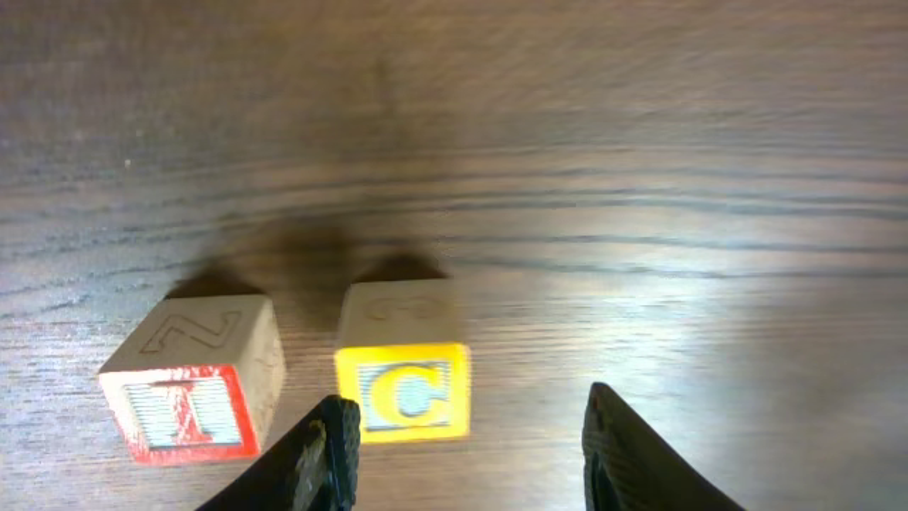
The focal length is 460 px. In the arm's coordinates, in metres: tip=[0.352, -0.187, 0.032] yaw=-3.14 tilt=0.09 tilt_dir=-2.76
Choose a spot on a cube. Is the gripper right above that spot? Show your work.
Cube: pixel (190, 376)
Spot straight below the gripper: (445, 375)
Gap right in the image ≈ -0.056 m
Gap up in the image ≈ 0.003 m
Image right, in the arm's axes = (cos(yaw), sin(yaw)) = (cos(-3.14), sin(-3.14)) = (-1.000, -0.002)
Image up, in the arm's axes = (-sin(yaw), cos(yaw)) = (0.002, -1.000)
Move = gap right * image right + gap up * image up = -0.056 * (-1.000, -0.002) + 0.003 * (0.002, -1.000) = (0.056, -0.003) m
New position = tip + move = (0.352, -0.187) + (0.056, -0.003) = (0.408, -0.190) m
Distance to move = sqrt(0.056^2 + (-0.003)^2) = 0.056 m
Lined up (within 0.02 m)? 0.056 >= 0.02, so no
